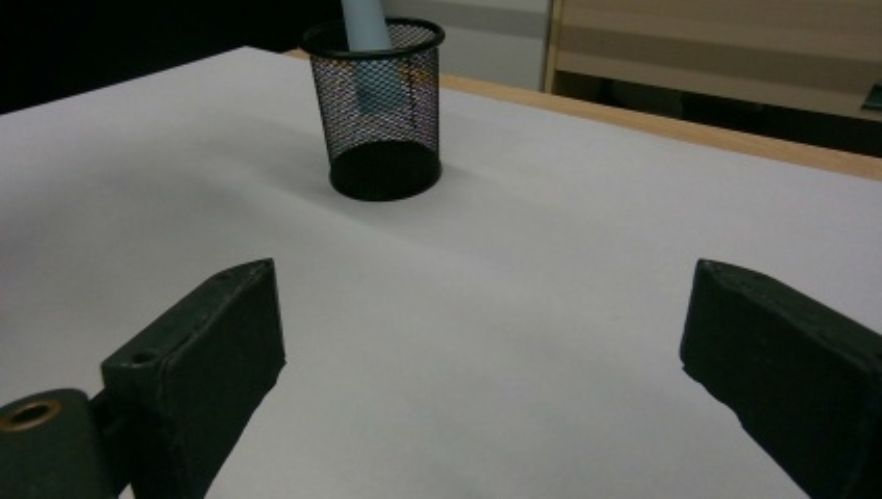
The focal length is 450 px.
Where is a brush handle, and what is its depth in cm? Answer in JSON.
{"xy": [367, 32], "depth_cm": 26.5}
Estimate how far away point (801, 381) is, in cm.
6.9
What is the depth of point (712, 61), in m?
1.216
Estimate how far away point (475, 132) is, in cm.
39.7
